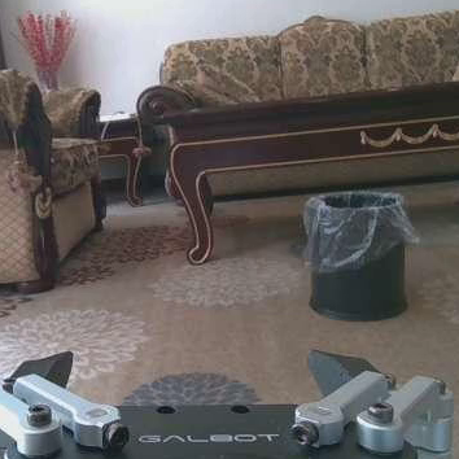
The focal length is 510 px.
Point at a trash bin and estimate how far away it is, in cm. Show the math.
Location: (361, 231)
Edge pixels: (305, 256), (403, 256)
Apparent size = 403 − 305 = 98 px
Actual size ≈ 21.2 cm
Distance = focal length × actual size ÷ apparent size = 510 × 21.2 ÷ 98 = 110.3 cm
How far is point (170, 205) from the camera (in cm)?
289.6
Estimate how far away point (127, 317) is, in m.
1.337
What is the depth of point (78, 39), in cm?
357.0
